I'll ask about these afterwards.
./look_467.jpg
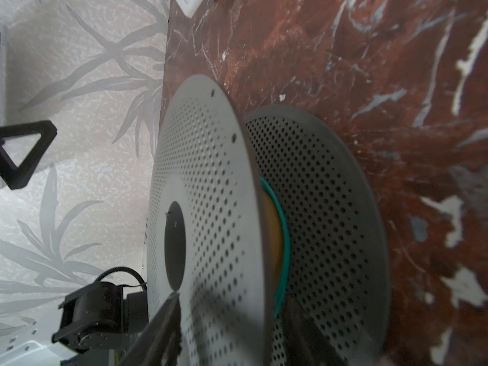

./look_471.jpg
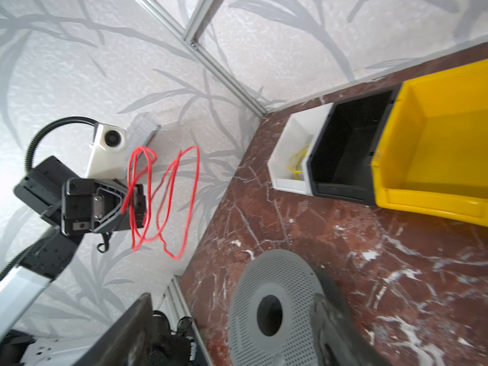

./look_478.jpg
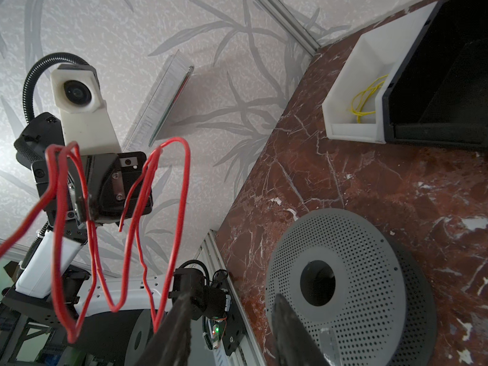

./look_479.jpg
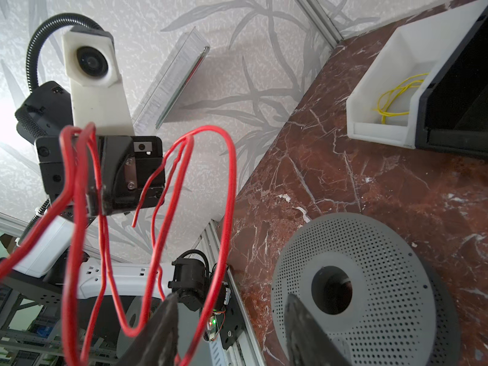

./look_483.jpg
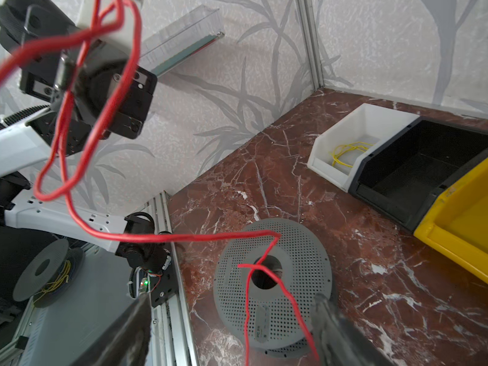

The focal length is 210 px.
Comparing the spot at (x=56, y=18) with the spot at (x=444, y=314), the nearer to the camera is the spot at (x=56, y=18).
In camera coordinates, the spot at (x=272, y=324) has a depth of 29 cm.
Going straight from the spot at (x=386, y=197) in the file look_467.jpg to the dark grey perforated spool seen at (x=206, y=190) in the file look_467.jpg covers 8 cm.
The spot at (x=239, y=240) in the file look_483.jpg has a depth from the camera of 41 cm.
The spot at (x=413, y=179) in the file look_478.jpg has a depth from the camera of 31 cm.
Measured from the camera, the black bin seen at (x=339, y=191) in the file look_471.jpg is 38 cm away.
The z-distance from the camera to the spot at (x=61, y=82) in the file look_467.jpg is 47 cm.
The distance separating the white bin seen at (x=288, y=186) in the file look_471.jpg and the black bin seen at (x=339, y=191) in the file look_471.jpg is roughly 13 cm.
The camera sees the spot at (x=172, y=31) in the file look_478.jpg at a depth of 61 cm.
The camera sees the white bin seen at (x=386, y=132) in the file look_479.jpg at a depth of 35 cm.
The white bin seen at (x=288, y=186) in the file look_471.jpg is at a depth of 49 cm.
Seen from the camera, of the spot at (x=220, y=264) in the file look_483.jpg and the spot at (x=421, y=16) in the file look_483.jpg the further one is the spot at (x=421, y=16) in the file look_483.jpg.
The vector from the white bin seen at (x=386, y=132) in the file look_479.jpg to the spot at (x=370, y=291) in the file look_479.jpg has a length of 24 cm.
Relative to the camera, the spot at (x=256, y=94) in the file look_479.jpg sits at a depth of 71 cm.
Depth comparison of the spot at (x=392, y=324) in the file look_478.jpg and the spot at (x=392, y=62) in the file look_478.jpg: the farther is the spot at (x=392, y=62) in the file look_478.jpg.
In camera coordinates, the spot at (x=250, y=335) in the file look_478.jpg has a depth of 42 cm.
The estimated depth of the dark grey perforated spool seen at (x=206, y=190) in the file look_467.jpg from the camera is 9 cm.
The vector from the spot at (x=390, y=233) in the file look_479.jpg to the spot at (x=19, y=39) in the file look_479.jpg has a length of 85 cm.
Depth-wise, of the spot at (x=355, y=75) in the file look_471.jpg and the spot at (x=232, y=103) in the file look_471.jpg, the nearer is the spot at (x=355, y=75) in the file look_471.jpg.
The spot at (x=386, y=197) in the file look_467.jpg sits 9 cm from the camera.
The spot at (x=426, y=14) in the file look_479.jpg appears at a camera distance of 46 cm.
